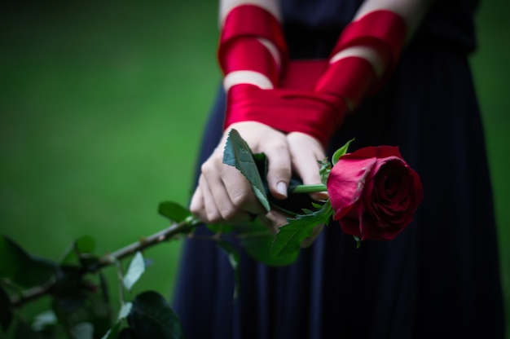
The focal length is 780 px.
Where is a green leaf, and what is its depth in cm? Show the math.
Pixel: (244, 165)
Edge pixels: (228, 134), (270, 209)
Span in pixels = √((270 − 228)² + (209 − 134)²) = 86 px
True span ≈ 7.8 cm
Distance = focal length × true span ÷ span in pixels = 780 × 7.8 ÷ 86 = 70.7 cm
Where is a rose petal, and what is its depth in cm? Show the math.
Pixel: (348, 183)
Edge pixels: (333, 217), (360, 159)
Span in pixels = √((360 − 333)² + (217 − 159)²) = 64 px
True span ≈ 5.4 cm
Distance = focal length × true span ÷ span in pixels = 780 × 5.4 ÷ 64 = 65.8 cm
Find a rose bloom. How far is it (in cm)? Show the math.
Pixel: (374, 192)
Edge pixels: (358, 150), (392, 238)
Span in pixels = √((392 − 358)² + (238 − 150)²) = 94 px
True span ≈ 7.9 cm
Distance = focal length × true span ÷ span in pixels = 780 × 7.9 ÷ 94 = 65.6 cm
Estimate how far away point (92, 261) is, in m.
0.955
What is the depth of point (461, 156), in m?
0.980
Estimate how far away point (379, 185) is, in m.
0.640
